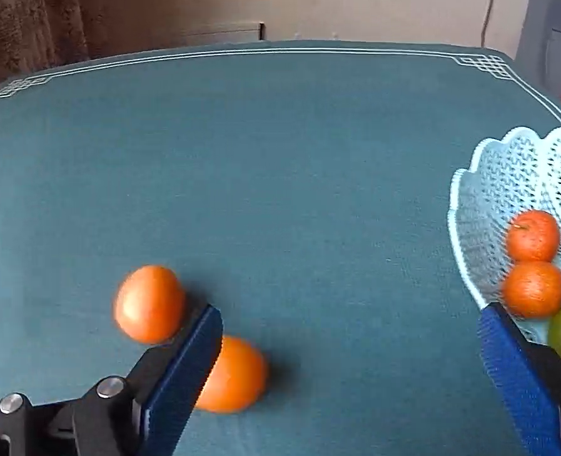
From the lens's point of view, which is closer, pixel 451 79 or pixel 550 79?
pixel 451 79

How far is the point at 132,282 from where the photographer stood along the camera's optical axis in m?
0.19

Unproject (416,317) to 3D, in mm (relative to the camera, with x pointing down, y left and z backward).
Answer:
(52, -76, -205)

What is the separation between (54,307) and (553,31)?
1.77 meters

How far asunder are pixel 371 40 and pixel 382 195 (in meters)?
1.31

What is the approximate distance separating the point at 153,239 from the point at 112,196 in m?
0.06

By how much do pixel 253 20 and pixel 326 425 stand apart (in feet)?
4.58

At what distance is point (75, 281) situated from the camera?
8.81 inches

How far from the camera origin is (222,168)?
0.962ft

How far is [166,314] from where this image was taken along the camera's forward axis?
18.8cm

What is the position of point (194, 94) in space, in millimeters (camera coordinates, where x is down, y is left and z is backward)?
(-134, 92, -374)

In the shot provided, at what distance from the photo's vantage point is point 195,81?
393 millimetres

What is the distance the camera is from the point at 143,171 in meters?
0.29

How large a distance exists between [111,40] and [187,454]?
1479 mm

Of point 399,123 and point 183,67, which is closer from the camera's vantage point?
point 399,123

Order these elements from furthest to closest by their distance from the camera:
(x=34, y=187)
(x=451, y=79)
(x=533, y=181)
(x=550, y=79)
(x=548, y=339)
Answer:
(x=550, y=79) → (x=451, y=79) → (x=34, y=187) → (x=533, y=181) → (x=548, y=339)

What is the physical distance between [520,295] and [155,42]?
1.46 meters

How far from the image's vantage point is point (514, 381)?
0.08m

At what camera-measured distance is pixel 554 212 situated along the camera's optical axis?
0.23 metres

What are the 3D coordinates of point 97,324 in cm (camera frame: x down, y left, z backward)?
(5.7, 10.9, -20.5)

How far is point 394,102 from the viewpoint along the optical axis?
0.36m

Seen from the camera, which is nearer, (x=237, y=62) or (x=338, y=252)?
(x=338, y=252)

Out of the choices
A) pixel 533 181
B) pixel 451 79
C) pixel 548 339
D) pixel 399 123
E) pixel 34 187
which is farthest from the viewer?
pixel 451 79
